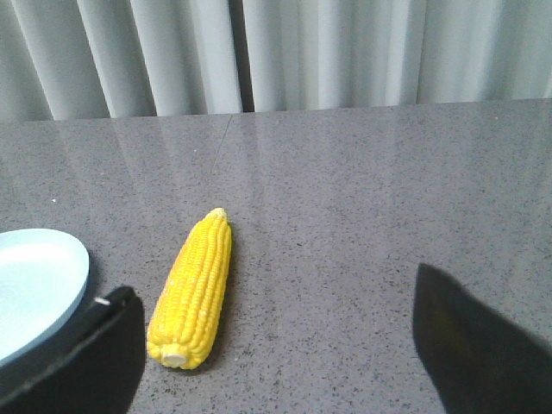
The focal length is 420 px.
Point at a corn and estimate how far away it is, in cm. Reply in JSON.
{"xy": [185, 319], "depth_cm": 31.2}
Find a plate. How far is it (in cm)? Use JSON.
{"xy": [45, 262], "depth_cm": 43.9}
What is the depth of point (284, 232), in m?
0.460
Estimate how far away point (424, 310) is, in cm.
11.1
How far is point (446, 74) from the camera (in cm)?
71.6
